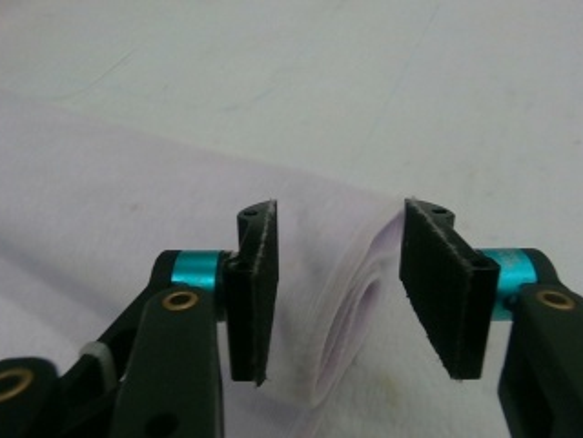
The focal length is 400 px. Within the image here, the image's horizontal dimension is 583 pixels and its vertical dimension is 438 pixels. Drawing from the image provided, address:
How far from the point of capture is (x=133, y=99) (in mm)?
264

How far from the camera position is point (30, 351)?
162mm

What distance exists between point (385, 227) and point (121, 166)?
0.473 ft

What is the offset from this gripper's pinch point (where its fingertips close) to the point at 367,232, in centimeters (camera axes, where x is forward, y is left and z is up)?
(3.3, -1.7, 0.1)

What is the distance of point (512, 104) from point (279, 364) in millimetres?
182

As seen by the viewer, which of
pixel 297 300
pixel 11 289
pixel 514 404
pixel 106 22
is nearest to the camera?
pixel 514 404

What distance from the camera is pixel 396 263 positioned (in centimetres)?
15.8

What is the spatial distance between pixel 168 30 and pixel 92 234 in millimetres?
207

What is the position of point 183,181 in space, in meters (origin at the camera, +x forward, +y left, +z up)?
(0.198, 0.054, 0.019)

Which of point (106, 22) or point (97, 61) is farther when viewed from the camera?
point (106, 22)

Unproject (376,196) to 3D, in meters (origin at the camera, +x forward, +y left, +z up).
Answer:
(0.169, -0.036, 0.010)

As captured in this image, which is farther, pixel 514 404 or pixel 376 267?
pixel 376 267

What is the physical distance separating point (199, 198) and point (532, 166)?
0.510 feet

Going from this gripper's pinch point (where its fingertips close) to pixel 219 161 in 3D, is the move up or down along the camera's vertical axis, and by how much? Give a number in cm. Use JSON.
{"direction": "up", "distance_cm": 3.5}

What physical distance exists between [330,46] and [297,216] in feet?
0.500

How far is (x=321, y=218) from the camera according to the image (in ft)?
0.539

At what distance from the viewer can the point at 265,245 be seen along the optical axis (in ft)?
0.280

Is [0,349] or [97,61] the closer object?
[0,349]

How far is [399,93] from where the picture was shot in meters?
0.224

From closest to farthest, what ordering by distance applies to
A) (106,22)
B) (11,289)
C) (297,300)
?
(297,300), (11,289), (106,22)

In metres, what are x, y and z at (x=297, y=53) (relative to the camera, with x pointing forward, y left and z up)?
(0.266, -0.004, 0.111)

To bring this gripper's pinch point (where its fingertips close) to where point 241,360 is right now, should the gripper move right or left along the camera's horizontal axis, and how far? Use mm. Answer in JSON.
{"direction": "left", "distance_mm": 21}

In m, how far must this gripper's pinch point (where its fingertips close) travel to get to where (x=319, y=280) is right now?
0.020

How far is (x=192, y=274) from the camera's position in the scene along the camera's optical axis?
0.081 m

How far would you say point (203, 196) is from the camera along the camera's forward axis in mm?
189

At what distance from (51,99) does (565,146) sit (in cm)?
31.8

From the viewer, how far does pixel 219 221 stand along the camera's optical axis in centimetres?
17.7
